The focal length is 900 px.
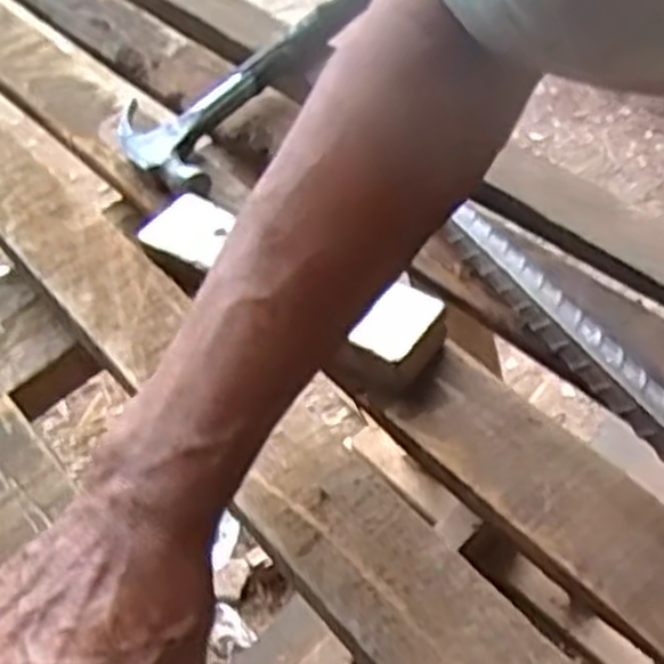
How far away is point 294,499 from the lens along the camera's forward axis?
1.429 ft

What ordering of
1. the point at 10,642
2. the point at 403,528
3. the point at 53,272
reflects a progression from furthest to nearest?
the point at 53,272 > the point at 403,528 > the point at 10,642

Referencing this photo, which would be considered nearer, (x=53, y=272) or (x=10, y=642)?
(x=10, y=642)

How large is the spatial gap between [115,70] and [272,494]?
1.506 ft

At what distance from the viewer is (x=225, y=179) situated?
2.061 ft

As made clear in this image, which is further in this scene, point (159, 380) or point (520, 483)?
point (520, 483)

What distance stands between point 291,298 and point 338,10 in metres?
0.375

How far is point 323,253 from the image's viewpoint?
0.364 metres

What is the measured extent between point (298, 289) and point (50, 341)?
0.302 m

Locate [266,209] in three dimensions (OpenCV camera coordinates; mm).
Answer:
(-27, -51, 368)

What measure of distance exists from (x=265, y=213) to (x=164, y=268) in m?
0.194

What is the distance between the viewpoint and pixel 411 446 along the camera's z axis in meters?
0.483

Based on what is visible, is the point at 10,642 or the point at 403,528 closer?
the point at 10,642

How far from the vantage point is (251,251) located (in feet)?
1.204

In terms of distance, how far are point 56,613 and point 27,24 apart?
64.3 cm

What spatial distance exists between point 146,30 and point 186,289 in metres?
0.332

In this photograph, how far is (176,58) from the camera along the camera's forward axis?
2.449 ft

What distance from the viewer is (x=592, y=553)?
1.354ft

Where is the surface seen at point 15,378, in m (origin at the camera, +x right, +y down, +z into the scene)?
(-0.202, 0.028, 0.594)

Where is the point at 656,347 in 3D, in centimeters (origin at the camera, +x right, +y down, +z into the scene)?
(17.7, 0.8, 47.8)

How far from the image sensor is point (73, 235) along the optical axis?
0.579 metres

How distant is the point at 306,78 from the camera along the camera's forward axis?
672 mm

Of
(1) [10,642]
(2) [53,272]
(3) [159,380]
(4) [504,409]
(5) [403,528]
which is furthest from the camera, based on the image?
(2) [53,272]
